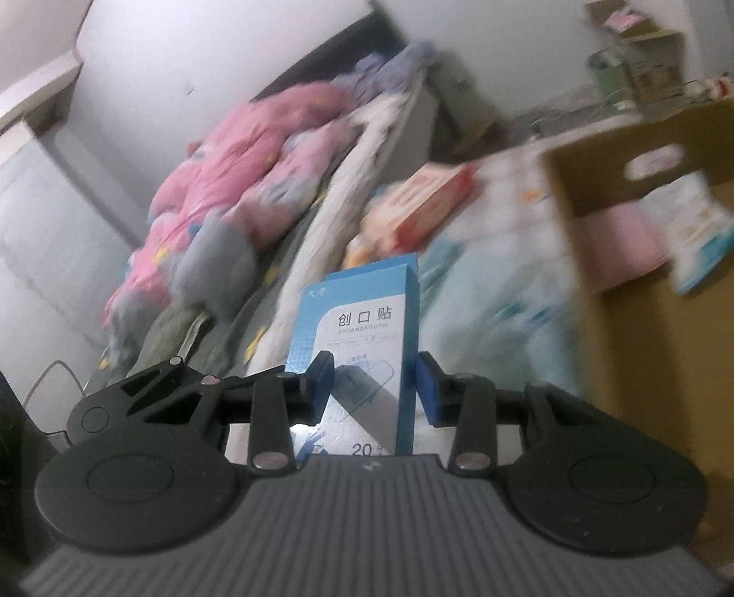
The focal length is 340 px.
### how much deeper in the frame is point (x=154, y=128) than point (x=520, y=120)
about 0.85 metres

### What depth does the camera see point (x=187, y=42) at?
about 1.76 metres

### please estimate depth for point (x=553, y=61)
about 1.31 metres

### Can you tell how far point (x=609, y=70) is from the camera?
about 1.03 metres

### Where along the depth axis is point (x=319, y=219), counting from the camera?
about 0.76 metres

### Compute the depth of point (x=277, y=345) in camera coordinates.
about 0.48 metres

